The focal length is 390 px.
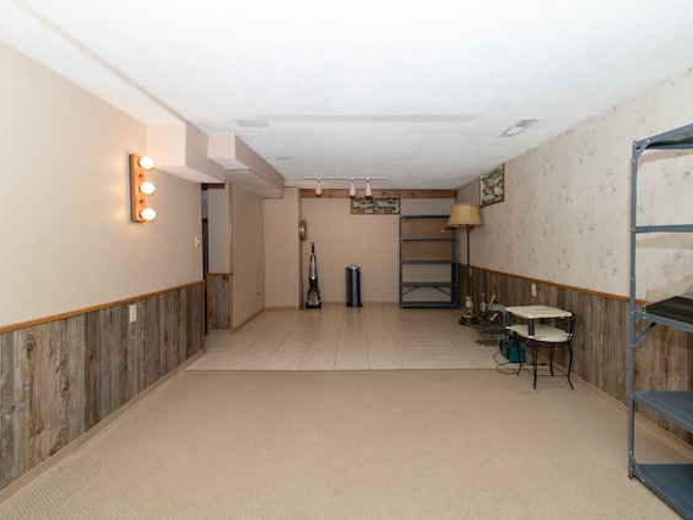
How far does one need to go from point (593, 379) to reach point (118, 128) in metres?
4.22

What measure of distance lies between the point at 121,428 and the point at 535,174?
4.48 meters

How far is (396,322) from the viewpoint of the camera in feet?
20.5

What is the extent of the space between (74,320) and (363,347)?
3.06 metres

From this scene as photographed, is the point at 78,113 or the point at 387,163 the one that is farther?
the point at 387,163

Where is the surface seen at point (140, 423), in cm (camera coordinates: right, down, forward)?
(-147, 116, 275)

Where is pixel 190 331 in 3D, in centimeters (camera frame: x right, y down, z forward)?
(-165, 76, 408)

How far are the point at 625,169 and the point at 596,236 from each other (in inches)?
22.9

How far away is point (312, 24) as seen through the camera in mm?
1855

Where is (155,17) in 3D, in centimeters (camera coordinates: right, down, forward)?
(-89, -112, 179)

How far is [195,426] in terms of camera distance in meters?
2.68

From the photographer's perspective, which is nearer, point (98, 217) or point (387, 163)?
point (98, 217)

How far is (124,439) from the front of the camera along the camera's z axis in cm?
253

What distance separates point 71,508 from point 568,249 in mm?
4010

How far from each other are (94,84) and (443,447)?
3.15 m

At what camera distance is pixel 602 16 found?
1.80 m

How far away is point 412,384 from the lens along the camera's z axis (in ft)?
11.3

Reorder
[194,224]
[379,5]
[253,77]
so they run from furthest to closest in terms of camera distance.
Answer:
[194,224]
[253,77]
[379,5]

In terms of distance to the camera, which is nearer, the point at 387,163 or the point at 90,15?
the point at 90,15

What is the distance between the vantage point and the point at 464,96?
2769 millimetres

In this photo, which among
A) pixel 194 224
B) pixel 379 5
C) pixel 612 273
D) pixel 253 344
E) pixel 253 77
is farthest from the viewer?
pixel 253 344

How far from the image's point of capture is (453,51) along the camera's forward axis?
2.11 metres

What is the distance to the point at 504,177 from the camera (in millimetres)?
5150
